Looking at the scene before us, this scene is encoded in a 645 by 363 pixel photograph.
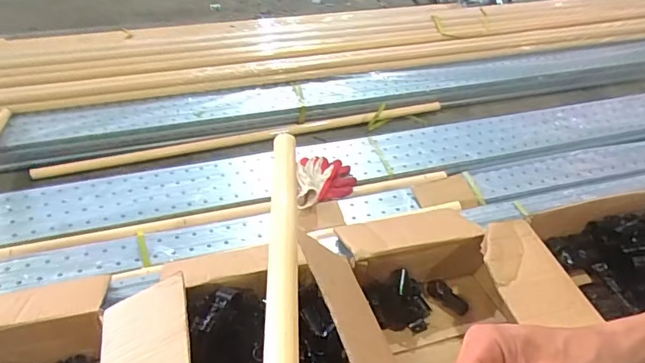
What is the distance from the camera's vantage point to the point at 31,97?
131.6cm

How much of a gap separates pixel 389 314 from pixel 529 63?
1155 mm

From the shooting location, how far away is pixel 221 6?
2024mm

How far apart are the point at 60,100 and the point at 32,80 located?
0.10 metres

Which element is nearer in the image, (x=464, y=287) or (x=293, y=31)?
(x=464, y=287)

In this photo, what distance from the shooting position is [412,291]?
0.91 metres

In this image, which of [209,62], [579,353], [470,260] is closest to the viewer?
[579,353]

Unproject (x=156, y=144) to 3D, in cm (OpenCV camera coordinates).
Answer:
(-44.8, -9.9, 131.7)

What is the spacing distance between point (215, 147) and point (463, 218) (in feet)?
2.34

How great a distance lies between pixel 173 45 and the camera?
147.0 cm

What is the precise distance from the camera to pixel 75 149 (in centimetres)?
127.0

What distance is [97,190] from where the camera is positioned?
3.653 ft

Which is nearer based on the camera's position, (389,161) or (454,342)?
(454,342)

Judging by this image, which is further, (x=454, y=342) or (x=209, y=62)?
(x=209, y=62)

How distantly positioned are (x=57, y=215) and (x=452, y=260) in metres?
0.82

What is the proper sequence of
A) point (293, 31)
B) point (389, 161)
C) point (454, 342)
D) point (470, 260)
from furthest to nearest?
point (293, 31)
point (389, 161)
point (470, 260)
point (454, 342)

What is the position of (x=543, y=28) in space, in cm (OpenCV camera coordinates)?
(81.2, -56.1, 179.1)

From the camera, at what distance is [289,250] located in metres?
0.44

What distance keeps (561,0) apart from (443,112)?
3.026 ft

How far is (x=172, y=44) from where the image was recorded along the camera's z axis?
4.856ft

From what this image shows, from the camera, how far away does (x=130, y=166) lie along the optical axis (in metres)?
1.31

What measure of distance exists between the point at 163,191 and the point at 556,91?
134.2 centimetres

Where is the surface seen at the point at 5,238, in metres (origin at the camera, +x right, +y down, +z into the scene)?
(-0.651, 0.117, 1.002)
